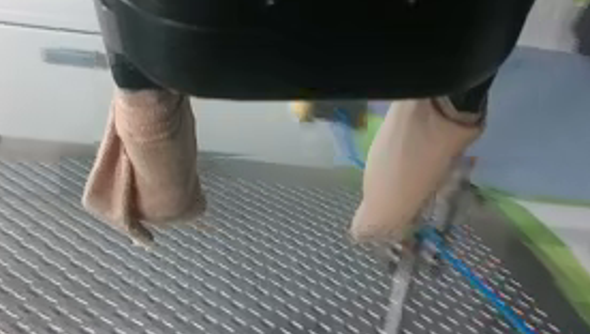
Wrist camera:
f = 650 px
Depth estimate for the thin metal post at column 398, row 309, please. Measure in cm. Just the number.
34.4
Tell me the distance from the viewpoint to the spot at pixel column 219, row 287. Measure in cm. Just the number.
47.8
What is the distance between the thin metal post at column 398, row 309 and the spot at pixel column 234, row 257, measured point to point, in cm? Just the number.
20.4
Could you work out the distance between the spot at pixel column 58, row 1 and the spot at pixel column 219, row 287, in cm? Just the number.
80.8
